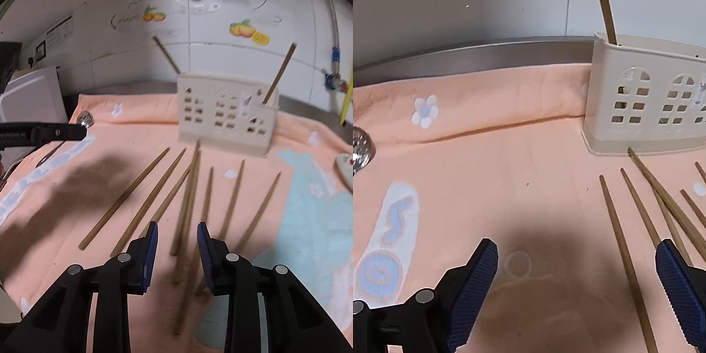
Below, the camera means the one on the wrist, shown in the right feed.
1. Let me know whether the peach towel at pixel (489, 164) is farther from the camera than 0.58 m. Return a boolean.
false
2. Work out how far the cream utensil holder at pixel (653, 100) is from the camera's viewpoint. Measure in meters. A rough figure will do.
Estimated at 0.27 m.
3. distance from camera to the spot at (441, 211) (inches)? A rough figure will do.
Roughly 10 in.
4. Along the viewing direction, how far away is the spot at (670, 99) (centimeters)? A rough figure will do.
It's roughly 26 cm from the lens.
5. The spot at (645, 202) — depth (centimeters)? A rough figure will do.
The depth is 26 cm.
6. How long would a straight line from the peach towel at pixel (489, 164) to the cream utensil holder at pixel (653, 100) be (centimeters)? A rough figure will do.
Around 21 cm.
